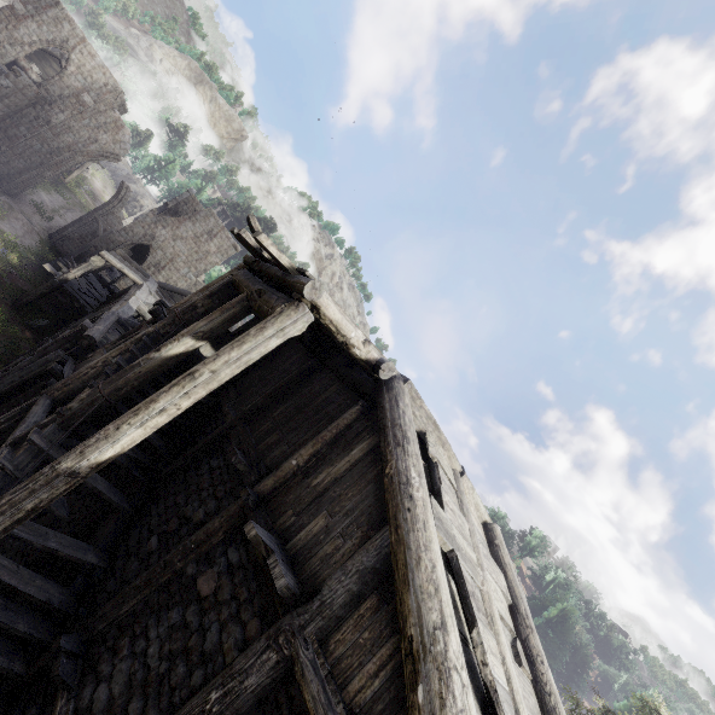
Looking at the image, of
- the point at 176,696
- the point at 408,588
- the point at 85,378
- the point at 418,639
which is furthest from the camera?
the point at 85,378

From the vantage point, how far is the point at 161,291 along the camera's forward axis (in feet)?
84.7

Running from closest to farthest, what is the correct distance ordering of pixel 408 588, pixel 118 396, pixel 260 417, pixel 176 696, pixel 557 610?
1. pixel 408 588
2. pixel 176 696
3. pixel 118 396
4. pixel 260 417
5. pixel 557 610

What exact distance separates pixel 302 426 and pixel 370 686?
13.7 feet

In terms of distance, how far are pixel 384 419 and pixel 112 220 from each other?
106 ft

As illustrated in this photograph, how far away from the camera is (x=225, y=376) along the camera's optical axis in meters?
5.52

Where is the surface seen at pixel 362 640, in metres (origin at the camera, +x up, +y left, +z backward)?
(-2.80, -0.05, -3.81)

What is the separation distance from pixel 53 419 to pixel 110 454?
2591mm

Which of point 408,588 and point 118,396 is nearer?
point 408,588

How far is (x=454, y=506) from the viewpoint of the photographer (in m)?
6.52

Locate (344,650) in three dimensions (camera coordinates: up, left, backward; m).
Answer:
(-2.89, 0.13, -3.81)

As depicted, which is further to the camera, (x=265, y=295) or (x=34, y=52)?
(x=34, y=52)

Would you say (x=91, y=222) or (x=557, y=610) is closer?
(x=91, y=222)

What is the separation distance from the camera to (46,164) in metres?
26.8

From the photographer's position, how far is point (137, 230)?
3040 centimetres

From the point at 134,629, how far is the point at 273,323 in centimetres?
453

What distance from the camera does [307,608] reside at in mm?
4159

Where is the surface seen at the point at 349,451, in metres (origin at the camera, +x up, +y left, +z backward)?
(-1.47, 0.13, -6.07)

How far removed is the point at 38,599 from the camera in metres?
5.63

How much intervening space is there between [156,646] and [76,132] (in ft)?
112

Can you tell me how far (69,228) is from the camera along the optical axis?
28461 mm

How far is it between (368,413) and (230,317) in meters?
3.32

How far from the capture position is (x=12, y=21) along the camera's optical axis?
79.2 ft
